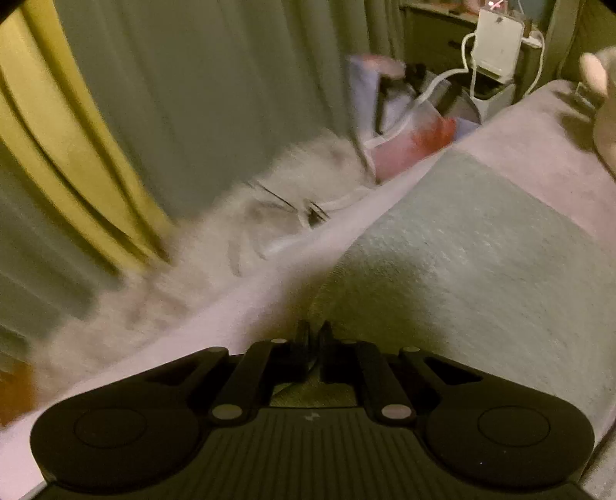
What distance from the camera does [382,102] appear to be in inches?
23.51

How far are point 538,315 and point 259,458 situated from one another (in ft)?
0.642

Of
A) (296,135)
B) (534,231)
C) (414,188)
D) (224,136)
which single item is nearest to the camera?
(534,231)

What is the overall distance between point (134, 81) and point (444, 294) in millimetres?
652

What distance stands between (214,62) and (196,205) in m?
0.397

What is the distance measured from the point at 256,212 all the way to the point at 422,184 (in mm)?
630

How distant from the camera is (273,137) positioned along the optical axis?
2.487 feet

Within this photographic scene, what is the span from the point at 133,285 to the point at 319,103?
0.797m

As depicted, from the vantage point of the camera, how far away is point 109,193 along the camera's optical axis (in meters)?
0.529

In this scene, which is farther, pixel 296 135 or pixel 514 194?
pixel 296 135

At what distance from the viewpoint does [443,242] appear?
192mm

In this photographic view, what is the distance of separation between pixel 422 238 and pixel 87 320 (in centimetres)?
98.9

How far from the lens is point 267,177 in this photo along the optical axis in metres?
0.847

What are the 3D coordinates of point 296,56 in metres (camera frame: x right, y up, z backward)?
(-0.044, 0.539, -0.611)

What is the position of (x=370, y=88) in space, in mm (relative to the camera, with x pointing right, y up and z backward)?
(144, 429, -607)

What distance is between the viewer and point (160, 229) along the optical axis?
0.730 meters

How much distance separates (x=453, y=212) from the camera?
0.673 feet

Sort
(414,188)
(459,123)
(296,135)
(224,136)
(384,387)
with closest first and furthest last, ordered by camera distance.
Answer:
(384,387)
(414,188)
(459,123)
(224,136)
(296,135)

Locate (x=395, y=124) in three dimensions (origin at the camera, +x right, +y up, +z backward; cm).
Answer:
(19.1, 31.6, -59.0)

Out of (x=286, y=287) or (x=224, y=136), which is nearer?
(x=286, y=287)

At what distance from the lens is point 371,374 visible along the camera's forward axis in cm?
7.2

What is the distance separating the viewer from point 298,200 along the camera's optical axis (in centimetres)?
79.7

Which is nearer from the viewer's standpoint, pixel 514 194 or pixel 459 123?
pixel 514 194
